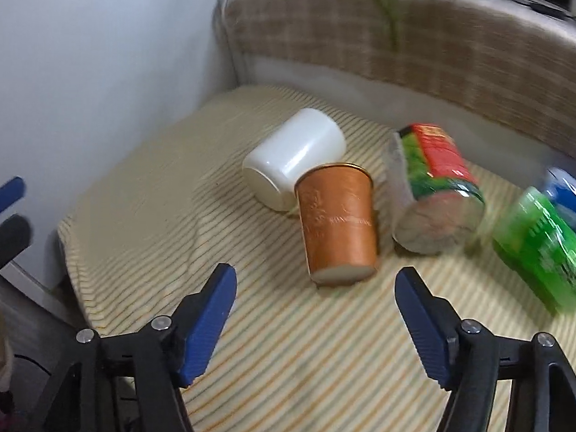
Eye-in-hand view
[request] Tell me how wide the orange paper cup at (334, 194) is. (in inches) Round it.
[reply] 2
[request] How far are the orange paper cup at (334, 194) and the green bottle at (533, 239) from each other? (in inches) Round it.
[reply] 7
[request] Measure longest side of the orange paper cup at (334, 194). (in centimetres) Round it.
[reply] 10
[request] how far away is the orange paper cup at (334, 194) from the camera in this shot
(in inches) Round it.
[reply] 9
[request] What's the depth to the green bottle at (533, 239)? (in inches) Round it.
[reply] 7
